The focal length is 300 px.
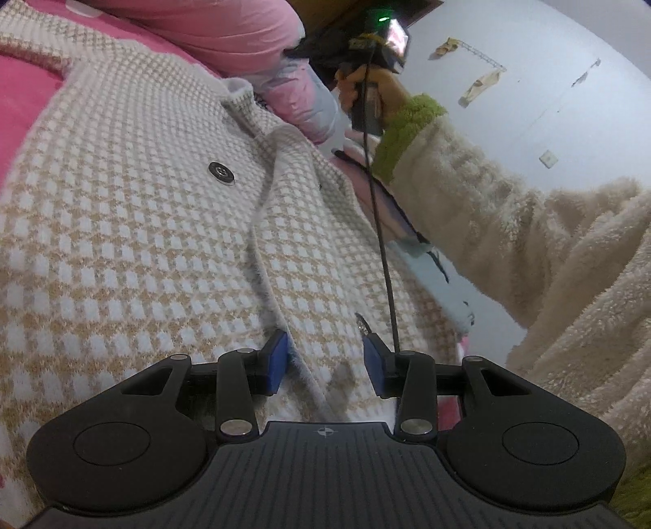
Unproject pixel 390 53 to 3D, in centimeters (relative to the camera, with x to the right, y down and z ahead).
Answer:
(8.2, -27.7, 31.8)

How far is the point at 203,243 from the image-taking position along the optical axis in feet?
0.57

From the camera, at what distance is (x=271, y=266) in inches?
7.67

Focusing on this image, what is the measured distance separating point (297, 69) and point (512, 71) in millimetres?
1470

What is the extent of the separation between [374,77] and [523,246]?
10.95 inches

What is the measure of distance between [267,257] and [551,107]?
1925mm

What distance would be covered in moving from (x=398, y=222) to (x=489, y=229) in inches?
13.29

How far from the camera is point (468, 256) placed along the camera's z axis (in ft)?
1.07

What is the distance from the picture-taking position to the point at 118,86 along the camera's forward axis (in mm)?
211

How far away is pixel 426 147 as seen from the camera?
1.082ft

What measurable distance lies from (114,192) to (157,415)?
129mm

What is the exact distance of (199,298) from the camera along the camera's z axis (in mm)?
144

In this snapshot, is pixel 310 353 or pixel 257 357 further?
pixel 310 353

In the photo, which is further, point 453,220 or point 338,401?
point 453,220

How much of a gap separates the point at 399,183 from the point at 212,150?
8.90 inches

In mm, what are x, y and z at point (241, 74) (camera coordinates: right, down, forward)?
(-245, -546, 711)

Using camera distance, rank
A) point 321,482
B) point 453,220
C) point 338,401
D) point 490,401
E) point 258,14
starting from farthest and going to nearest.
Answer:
point 258,14 → point 453,220 → point 338,401 → point 490,401 → point 321,482

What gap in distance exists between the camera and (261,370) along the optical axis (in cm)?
10.5

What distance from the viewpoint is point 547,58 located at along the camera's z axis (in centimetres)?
121.1

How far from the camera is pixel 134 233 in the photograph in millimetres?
131

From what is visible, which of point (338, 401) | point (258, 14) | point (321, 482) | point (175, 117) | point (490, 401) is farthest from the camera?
point (258, 14)

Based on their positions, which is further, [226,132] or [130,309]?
[226,132]

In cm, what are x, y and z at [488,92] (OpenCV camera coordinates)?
(97.6, -106.0, 143.5)
